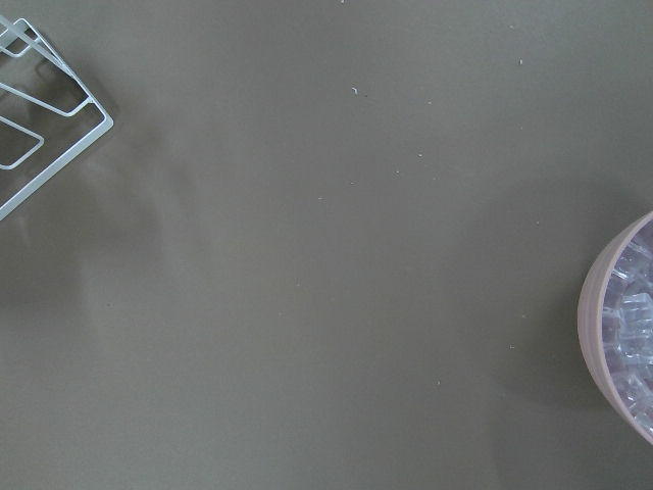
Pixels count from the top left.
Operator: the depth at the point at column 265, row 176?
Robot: Roughly 0.432 m.
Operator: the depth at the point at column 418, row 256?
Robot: Roughly 0.423 m.
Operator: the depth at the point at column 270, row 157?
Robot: Roughly 0.433 m.
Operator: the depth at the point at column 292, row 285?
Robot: Roughly 0.424 m.
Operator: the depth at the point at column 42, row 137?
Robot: Roughly 0.433 m.
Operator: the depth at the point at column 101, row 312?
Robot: Roughly 0.426 m.
